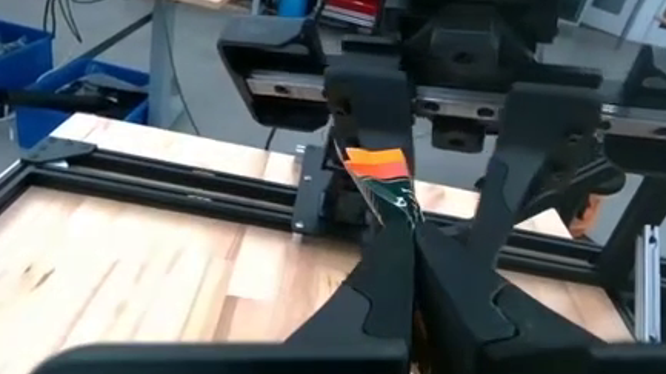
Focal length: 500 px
Which of the spot at (142, 102) and the spot at (266, 310) is at the greater distance from the camera?
=> The spot at (142, 102)
Could you estimate how far the spot at (40, 11) is from the camera (cm)? Round it.
=> 301 cm
How far off is the spot at (88, 320) from whoever took this picture (cm)? Round it.
=> 45 cm
